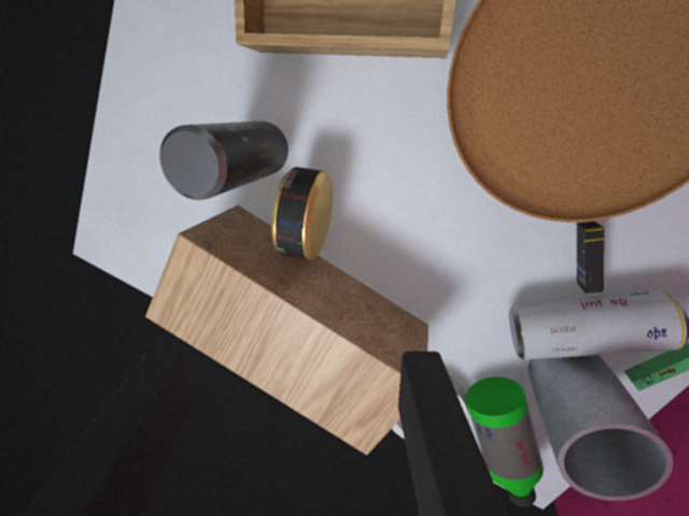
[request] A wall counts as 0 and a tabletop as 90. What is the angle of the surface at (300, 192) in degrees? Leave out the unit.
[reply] 49
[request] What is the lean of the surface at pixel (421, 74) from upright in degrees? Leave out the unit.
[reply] 90
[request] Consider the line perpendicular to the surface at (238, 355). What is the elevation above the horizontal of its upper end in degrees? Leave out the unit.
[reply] 90
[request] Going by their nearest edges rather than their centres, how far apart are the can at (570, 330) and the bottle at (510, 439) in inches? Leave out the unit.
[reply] 1.7
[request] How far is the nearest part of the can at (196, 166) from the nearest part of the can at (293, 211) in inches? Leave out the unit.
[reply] 0.7
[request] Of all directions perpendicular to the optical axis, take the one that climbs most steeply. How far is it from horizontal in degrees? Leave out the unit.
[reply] 24
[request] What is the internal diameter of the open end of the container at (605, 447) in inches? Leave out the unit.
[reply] 2.7
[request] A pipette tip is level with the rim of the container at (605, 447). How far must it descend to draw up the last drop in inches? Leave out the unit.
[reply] 4.6
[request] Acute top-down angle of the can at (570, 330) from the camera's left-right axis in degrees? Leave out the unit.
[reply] 13
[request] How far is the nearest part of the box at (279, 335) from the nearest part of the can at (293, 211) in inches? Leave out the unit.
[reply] 0.2
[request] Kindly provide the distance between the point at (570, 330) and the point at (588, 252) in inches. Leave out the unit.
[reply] 2.8
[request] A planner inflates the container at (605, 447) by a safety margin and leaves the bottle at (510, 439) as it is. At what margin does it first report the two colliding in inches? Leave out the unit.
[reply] 0.3
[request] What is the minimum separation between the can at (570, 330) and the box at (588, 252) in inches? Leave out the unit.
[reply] 0.2
